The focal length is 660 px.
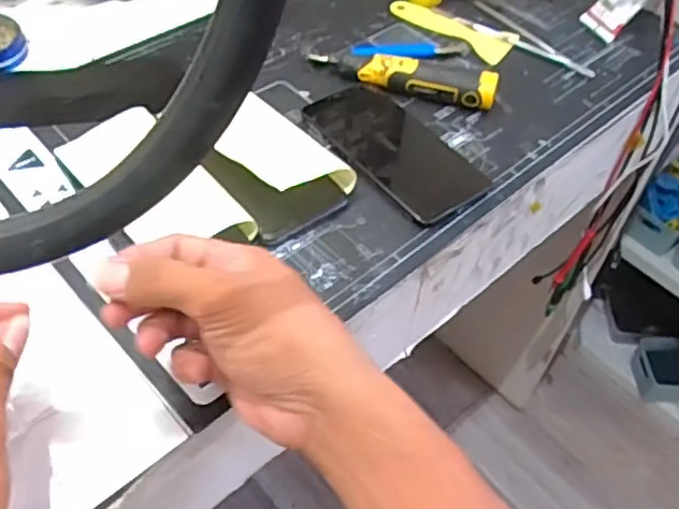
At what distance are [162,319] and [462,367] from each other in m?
0.986

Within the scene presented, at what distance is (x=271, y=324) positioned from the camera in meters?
0.298

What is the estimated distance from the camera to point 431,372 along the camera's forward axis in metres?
1.259

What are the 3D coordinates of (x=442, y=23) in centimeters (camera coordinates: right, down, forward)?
(9.5, -21.5, 61.5)

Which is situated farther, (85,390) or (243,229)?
(243,229)

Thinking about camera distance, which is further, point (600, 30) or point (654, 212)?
point (654, 212)

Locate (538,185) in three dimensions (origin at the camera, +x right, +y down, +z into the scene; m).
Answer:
(0.156, -0.054, 0.515)

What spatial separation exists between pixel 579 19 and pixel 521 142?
0.638ft

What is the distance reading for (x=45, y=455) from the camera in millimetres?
359

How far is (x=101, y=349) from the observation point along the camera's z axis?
41.8cm

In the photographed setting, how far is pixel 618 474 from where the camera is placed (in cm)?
116.3

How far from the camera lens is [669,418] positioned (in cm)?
121.1

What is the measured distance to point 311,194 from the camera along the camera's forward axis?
0.471 metres

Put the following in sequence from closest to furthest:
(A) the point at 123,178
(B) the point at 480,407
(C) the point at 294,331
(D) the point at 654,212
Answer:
(A) the point at 123,178, (C) the point at 294,331, (D) the point at 654,212, (B) the point at 480,407

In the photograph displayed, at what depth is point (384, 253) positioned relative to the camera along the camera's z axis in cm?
44.9

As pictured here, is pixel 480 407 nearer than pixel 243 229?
No

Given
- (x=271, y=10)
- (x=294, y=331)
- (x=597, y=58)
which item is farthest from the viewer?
(x=597, y=58)

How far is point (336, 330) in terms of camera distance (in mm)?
310

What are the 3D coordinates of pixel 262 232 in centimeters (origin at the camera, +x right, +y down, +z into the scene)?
(-5.2, -1.5, 45.3)

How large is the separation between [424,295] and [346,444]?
0.668 feet

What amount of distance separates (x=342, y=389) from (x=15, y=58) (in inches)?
17.18

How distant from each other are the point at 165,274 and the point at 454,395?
3.409 feet

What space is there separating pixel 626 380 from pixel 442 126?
2.980 ft
